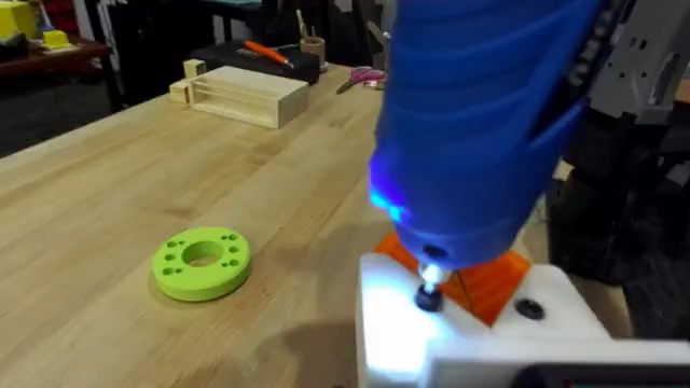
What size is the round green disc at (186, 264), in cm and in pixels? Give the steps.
Actual size ≈ 8.7 cm
Opposite edges: (152, 264), (249, 264)
Size in the image = 249 − 152 = 97 px
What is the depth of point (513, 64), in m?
0.088
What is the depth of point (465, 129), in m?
0.098
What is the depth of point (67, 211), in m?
0.447
